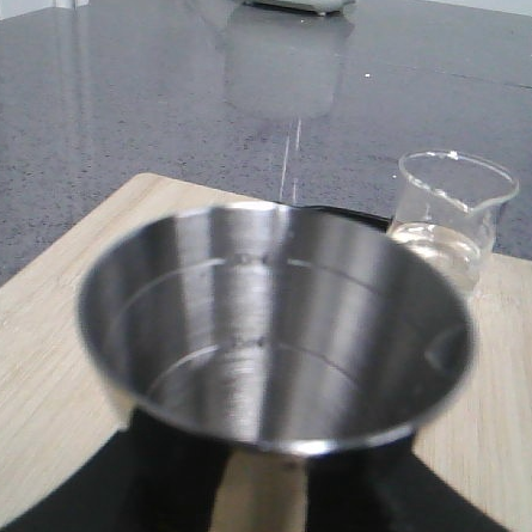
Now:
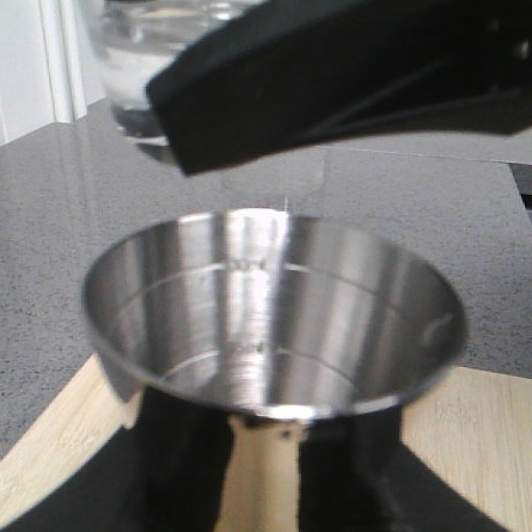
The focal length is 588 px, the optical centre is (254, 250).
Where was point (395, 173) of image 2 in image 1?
[418, 86]
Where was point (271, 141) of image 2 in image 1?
moved
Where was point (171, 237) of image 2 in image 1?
moved
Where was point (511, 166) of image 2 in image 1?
out of view
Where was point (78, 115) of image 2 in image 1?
[79, 3]
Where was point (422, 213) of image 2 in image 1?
[448, 123]
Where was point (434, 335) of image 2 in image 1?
on the gripper
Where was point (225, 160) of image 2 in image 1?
moved
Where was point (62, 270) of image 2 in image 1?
[60, 137]
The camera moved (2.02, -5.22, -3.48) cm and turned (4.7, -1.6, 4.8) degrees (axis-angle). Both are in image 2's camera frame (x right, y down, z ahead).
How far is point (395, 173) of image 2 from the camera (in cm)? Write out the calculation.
Match in image 1: (418, 86)
Lens distortion: small
Corrected for the turn = (418, 86) rotated by (-4.7, 1.6, -4.8) degrees = (420, 122)
Parallax in y = 122 - 173 = -51 px
Pixels from centre = 122 - 250 = -128 px
Depth = (focal length * move down - pixels from centre * move ahead) / parallax = (588 * (-5.22) - (-128) * (-3.48)) / (-51) = (-3069.36 - 445.44) / (-51) = -3514.8 / (-51) = 68.9 cm
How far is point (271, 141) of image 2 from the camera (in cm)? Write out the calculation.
Match in image 1: it moved, so can't triangulate
Depth by eye: about 10.6 cm
